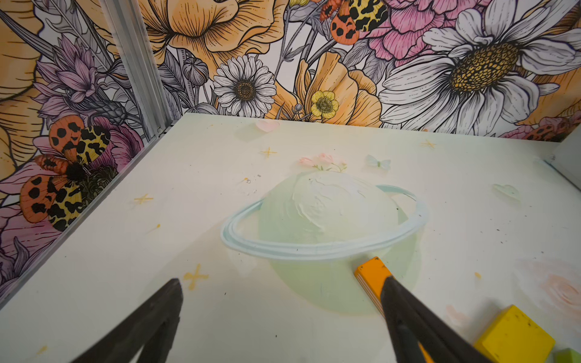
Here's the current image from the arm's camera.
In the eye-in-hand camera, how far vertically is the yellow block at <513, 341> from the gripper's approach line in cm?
down by 9.8 centimeters
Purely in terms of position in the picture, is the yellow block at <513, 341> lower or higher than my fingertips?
lower
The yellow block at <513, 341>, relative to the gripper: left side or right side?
right
